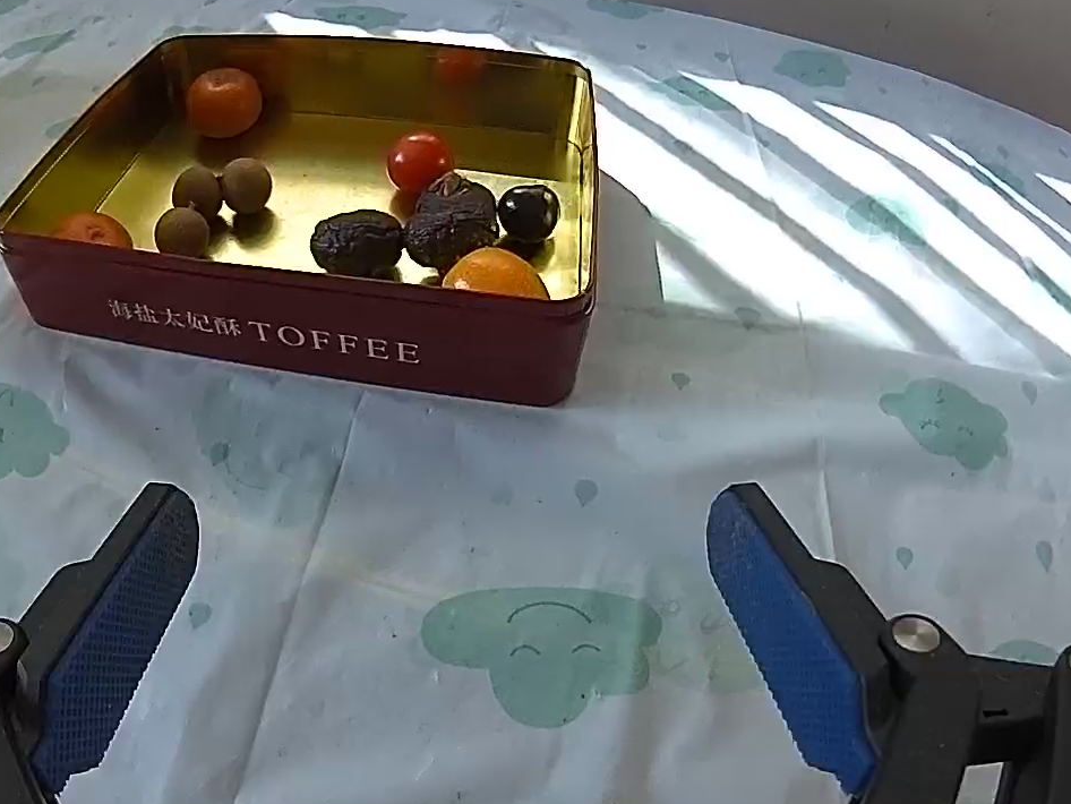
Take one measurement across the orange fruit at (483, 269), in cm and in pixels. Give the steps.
Physical size ≈ 3.0 cm
Opposite edges: (453, 266), (538, 275)
Apparent size = √((538 - 453)² + (275 - 266)²) = 85 px
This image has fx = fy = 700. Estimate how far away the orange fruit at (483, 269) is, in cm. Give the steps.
Distance from the camera = focal length × physical size / apparent size = 700 × 3.0 / 85 = 24.7 cm
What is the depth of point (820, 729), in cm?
6.5
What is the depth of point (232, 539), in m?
0.204
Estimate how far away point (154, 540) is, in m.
0.093
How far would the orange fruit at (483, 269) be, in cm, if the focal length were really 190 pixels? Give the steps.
Distance from the camera = focal length × physical size / apparent size = 190 × 3.0 / 85 = 6.7 cm
